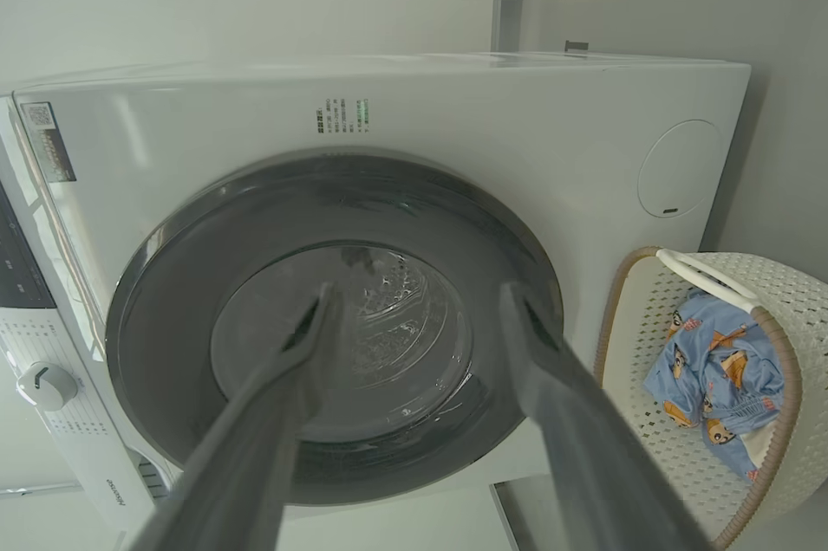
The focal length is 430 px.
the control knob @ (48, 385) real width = 5.3 centimetres
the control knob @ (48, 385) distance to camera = 43.3 centimetres
